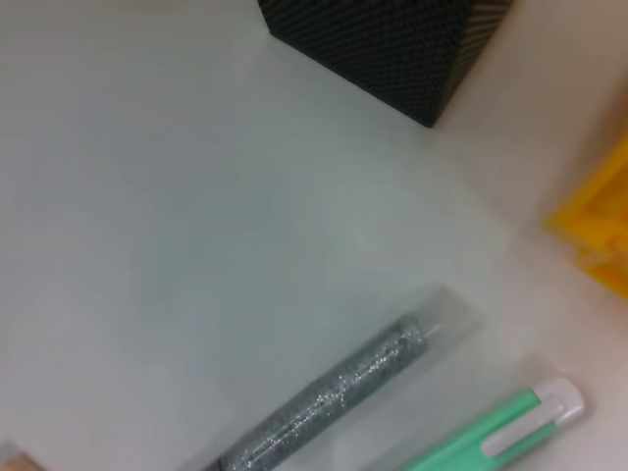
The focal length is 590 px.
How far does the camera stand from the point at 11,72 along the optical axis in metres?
0.233

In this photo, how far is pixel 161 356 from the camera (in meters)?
0.217

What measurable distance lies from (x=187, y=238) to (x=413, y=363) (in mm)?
94

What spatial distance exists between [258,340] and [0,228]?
0.108 meters

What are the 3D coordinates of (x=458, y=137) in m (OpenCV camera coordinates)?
(0.050, -0.036, 0.216)

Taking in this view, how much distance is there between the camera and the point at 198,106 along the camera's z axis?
0.226m

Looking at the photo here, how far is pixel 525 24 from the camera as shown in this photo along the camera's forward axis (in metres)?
0.218

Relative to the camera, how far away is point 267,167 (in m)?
0.221

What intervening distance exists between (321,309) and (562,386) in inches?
3.38

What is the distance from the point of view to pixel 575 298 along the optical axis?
20.7 centimetres

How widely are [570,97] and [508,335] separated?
8.8 centimetres

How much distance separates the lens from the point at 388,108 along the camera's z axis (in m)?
0.220

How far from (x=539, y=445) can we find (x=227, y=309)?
11.8 cm

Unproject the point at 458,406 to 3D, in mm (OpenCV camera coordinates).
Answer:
(48, 59, 207)

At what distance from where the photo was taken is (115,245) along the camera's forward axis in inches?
8.78

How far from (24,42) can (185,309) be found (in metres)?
0.123

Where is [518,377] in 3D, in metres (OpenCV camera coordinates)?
(0.068, 0.048, 0.206)

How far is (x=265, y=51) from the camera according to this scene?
0.226 metres
